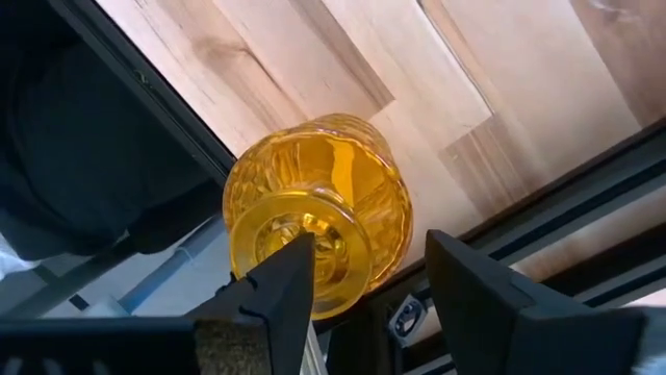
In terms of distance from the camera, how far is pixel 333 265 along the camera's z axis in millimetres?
105

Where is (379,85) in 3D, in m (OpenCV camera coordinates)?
(0.021, -0.054, 0.178)

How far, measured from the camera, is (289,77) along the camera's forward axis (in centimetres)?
18.3

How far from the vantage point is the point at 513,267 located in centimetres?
20.1

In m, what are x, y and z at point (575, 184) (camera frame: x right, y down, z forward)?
(0.122, -0.002, 0.173)

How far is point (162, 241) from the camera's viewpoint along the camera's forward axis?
1.974 ft

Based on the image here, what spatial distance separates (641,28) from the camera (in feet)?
0.500

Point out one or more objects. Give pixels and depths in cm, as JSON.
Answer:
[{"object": "amber vase", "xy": [317, 209], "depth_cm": 9.8}]

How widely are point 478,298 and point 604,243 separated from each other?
17.0cm

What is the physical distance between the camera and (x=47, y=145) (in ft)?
1.235

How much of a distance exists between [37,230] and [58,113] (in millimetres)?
166

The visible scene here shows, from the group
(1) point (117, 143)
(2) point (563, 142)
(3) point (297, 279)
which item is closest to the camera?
(3) point (297, 279)

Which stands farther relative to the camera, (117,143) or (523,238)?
(117,143)

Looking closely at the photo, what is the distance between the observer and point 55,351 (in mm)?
36

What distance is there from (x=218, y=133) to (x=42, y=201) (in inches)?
14.02

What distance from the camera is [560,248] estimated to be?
195mm

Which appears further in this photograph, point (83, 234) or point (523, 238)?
point (83, 234)

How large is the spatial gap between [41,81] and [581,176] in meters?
0.490
